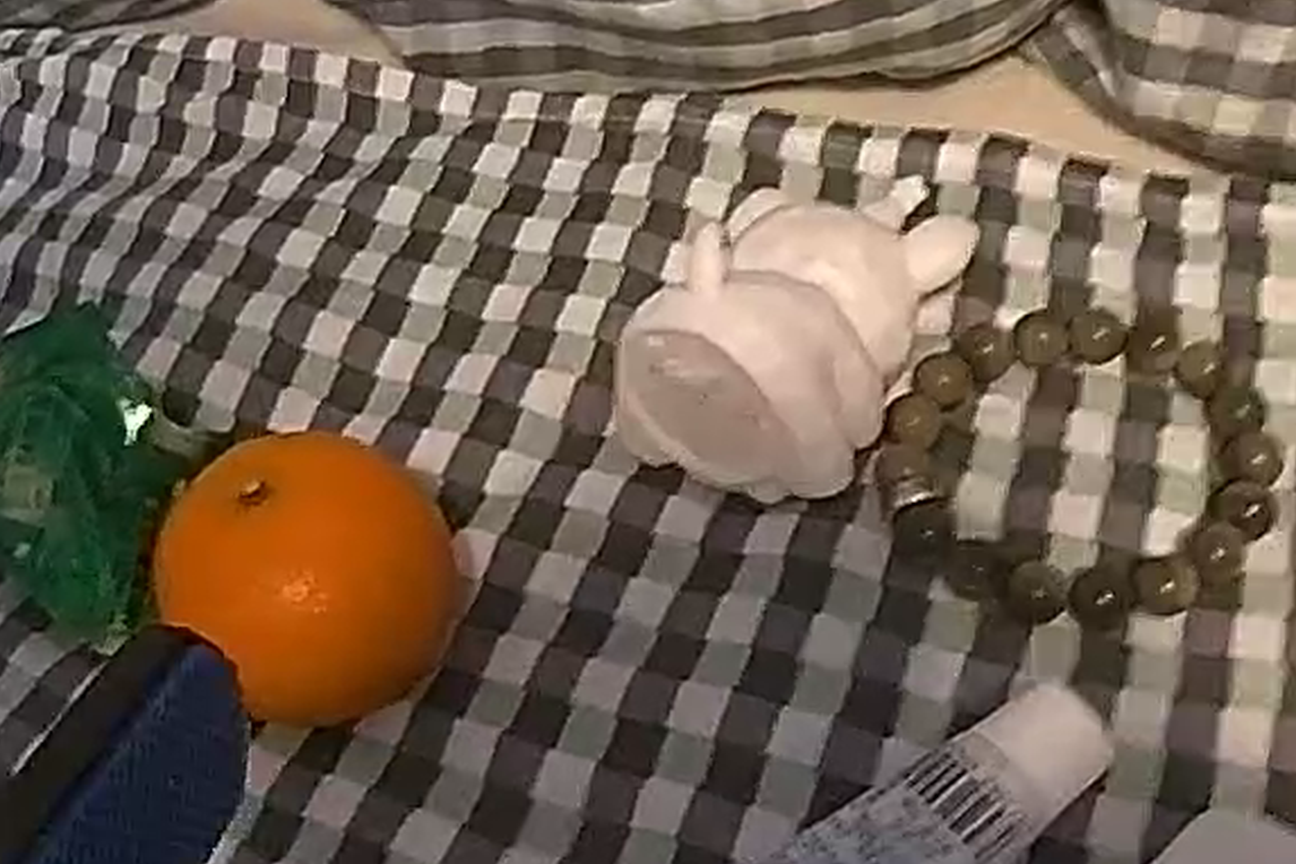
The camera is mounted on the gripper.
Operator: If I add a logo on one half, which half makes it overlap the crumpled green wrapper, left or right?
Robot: Left
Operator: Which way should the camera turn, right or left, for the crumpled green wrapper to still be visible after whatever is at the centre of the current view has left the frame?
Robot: Left
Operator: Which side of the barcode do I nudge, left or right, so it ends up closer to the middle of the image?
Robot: Right
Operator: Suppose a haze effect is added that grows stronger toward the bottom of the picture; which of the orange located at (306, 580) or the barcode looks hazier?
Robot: The barcode
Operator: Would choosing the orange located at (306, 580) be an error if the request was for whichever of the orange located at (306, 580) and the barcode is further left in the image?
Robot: No
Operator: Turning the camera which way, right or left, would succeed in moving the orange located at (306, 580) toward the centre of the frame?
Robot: Left
